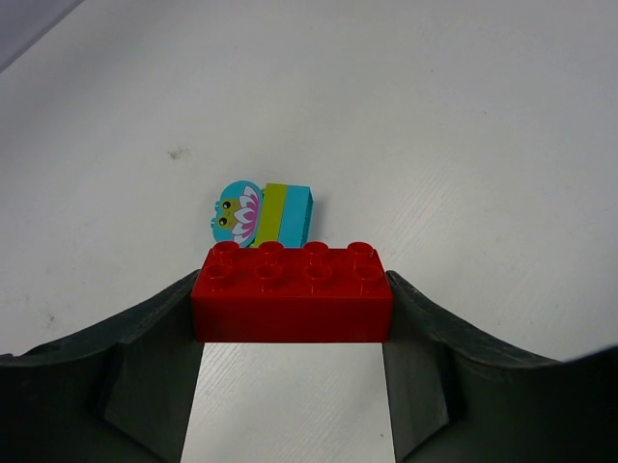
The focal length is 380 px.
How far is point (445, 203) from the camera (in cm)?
33.2
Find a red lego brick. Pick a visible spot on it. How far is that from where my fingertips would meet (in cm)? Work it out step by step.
Where the fingertips would meet: pixel (291, 280), depth: about 14.9 cm
Red lego brick: pixel (268, 293), depth: about 11.7 cm
Forward = object depth - fingertip depth = 11.7 - 14.9 = -3.2 cm
Right of the fingertips: about -0.6 cm
Down from the fingertips: about 0.0 cm
Distance = sqrt(forward^2 + right^2 + down^2) = sqrt((-3.2)^2 + (-0.6)^2 + 0.0^2) = 3.3 cm
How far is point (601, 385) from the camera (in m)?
0.039
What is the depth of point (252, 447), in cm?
29.0
